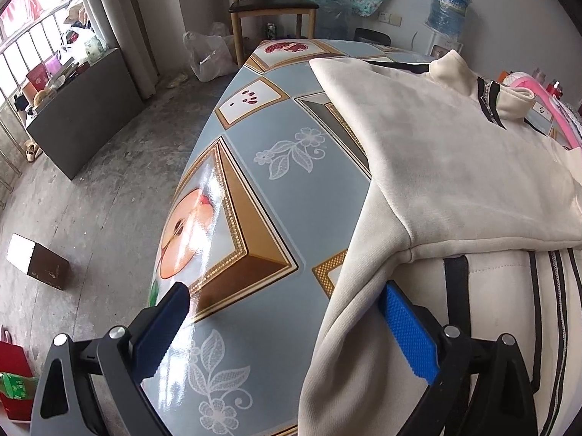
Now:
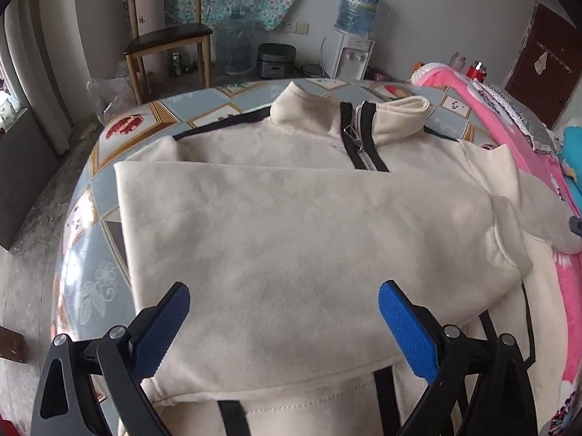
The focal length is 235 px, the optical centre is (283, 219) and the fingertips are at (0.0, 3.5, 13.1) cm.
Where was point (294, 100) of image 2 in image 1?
[454, 63]
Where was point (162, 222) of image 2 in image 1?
[378, 107]
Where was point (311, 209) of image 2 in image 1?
[476, 138]
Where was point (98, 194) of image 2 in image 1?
[278, 82]
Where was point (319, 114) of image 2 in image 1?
[466, 80]
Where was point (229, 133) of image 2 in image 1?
[402, 73]
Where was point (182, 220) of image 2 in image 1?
[395, 111]
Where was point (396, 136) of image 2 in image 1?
[511, 115]
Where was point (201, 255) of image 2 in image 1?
[418, 138]
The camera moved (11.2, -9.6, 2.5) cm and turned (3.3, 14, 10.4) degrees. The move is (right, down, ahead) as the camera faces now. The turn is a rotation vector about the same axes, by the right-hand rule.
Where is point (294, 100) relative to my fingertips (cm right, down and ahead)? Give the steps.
Match in image 1: (454, 63)
Lens distortion: too large to triangulate
Estimated depth: about 21.2 cm
Right of the camera: about 1.0 cm
Down from the camera: about -11.8 cm
From the fingertips = (right, down, depth) - fingertips = (1.0, -11.8, 21.2) - (0.0, 3.5, 13.1) = (1.0, -15.3, 8.1) cm
Between the fingers? no
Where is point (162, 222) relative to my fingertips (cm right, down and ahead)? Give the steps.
Match in image 1: (378, 107)
Lens distortion: too large to triangulate
Estimated depth: about 16.0 cm
Right of the camera: about -9.1 cm
Down from the camera: about 0.2 cm
From the fingertips = (right, down, depth) - fingertips = (-9.1, 0.2, 16.0) - (0.0, 3.5, 13.1) = (-9.1, -3.3, 2.9) cm
Between the fingers? no
